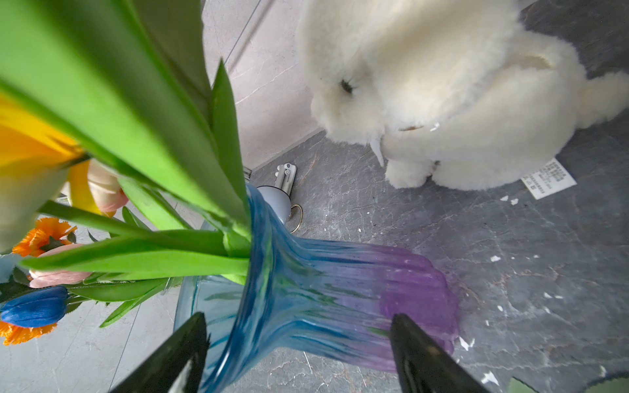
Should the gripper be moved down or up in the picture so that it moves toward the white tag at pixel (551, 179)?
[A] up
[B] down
A
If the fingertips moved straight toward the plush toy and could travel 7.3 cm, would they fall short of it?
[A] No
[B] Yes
B
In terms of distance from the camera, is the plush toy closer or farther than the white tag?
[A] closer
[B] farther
A
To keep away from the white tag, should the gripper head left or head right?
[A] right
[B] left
B
